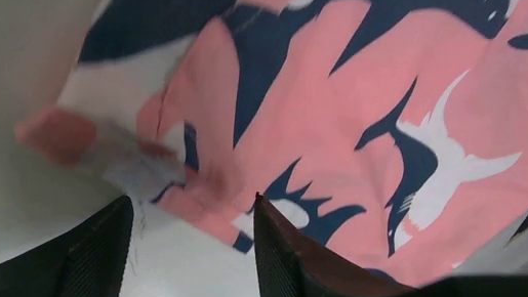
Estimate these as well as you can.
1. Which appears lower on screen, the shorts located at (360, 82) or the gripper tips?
the gripper tips
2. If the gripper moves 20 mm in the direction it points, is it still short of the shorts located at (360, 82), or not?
yes
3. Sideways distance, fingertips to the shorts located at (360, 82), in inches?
right 2.9
